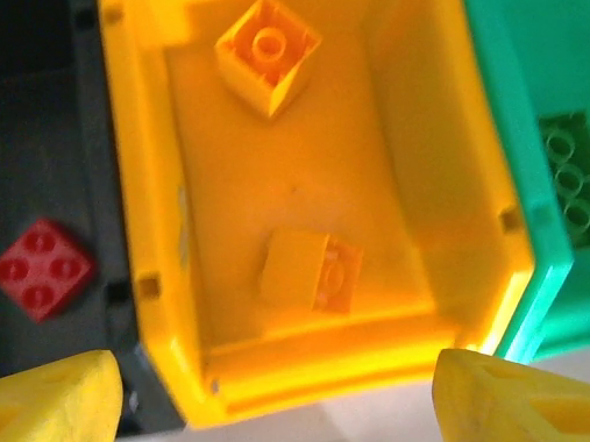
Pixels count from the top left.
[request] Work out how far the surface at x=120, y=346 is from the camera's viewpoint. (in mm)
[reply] 133 mm, roughly.
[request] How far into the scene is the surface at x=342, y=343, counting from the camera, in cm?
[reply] It's about 17.5 cm away.
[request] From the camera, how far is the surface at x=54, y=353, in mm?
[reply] Approximately 202 mm.
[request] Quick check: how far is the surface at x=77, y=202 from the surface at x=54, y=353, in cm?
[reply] I'd say 6.9 cm.
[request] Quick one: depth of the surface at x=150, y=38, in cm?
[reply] Looks like 17.5 cm.
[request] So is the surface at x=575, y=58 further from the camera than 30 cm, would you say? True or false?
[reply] false
